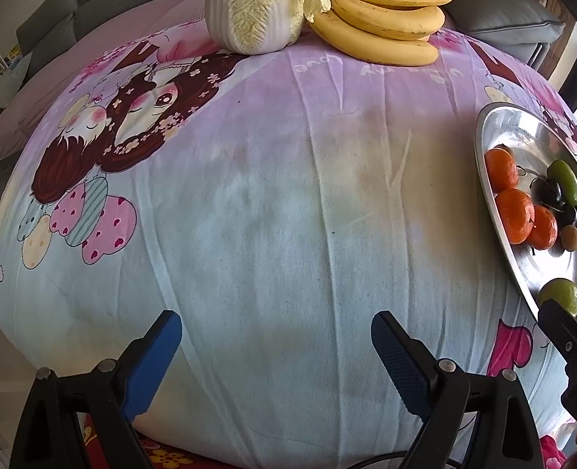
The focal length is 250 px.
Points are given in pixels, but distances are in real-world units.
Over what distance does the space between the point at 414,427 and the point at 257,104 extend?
26.8 cm

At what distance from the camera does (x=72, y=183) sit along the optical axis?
0.20 metres

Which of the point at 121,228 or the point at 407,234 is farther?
the point at 121,228

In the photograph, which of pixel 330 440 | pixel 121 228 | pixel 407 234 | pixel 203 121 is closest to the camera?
pixel 330 440

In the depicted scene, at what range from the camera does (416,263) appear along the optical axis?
0.14 metres

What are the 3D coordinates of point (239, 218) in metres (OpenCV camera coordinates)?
(-0.032, -0.010, 0.162)

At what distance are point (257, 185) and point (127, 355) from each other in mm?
132

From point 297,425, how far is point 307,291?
81mm

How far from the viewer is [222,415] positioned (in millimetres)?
117

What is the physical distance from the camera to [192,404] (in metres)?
0.12

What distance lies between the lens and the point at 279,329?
135mm

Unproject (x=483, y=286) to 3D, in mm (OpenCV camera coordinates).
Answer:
(132, 33, 128)

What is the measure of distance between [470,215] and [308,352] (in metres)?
0.15

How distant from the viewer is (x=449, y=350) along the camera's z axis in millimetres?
118

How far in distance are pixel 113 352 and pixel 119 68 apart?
1.330 ft

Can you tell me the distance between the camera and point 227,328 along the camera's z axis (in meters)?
0.14

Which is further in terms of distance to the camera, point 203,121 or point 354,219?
point 203,121

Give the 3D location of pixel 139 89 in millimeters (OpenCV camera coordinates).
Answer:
(-181, -183, 232)

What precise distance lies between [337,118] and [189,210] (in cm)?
13.5

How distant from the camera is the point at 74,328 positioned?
141 millimetres

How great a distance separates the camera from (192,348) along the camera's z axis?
13.4 cm

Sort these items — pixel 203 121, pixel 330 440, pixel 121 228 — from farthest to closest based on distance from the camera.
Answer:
1. pixel 203 121
2. pixel 121 228
3. pixel 330 440

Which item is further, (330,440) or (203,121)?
(203,121)
